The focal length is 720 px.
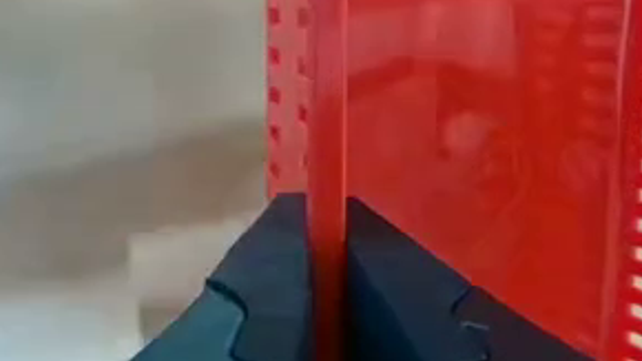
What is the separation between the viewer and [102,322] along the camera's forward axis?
0.916 feet

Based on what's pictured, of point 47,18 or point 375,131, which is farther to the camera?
point 47,18

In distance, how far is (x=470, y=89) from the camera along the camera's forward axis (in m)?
0.180

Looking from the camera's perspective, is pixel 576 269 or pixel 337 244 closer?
pixel 337 244

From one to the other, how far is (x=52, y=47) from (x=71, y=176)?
0.168 feet

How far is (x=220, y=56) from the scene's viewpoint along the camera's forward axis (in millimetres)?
294

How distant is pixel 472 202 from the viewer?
18.4 centimetres

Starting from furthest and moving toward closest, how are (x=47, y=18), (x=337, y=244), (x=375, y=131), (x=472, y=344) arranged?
(x=47, y=18) > (x=375, y=131) > (x=337, y=244) > (x=472, y=344)

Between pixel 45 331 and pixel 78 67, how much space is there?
102mm

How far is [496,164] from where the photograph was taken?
18.5 centimetres

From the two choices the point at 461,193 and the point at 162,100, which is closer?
the point at 461,193

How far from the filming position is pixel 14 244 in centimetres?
26.8

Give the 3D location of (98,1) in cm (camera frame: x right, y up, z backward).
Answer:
(-9.0, 7.2, -27.7)

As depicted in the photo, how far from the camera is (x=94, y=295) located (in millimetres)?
278

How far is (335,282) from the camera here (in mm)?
91

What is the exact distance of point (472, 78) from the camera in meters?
0.180

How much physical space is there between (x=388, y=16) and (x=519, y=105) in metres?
0.041

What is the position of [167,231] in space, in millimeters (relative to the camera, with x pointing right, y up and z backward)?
(-62, -20, -287)

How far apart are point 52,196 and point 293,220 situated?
204mm

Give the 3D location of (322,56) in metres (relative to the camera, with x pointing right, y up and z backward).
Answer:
(0.000, 0.015, -0.088)

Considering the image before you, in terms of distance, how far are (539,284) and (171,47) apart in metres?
0.171

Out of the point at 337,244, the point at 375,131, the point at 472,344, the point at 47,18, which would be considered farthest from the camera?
the point at 47,18

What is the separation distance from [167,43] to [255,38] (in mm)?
37
